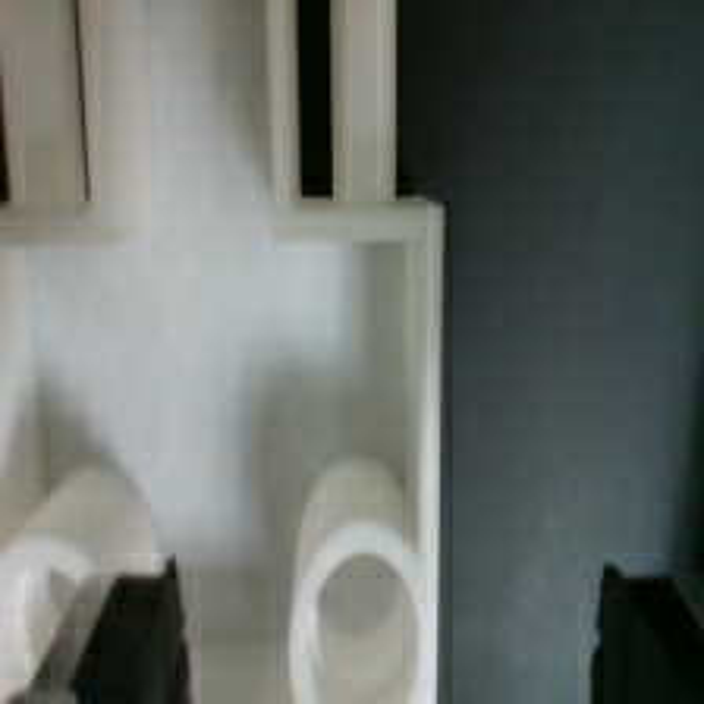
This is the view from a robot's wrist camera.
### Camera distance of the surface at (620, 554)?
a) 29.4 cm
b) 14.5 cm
b)

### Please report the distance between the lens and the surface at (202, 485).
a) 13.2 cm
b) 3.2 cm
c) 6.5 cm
a)

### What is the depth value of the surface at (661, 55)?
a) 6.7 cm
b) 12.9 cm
b)

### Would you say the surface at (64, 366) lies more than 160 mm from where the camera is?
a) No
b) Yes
a)

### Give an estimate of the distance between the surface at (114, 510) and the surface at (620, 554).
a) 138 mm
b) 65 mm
a)

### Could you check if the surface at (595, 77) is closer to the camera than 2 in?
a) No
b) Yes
a)

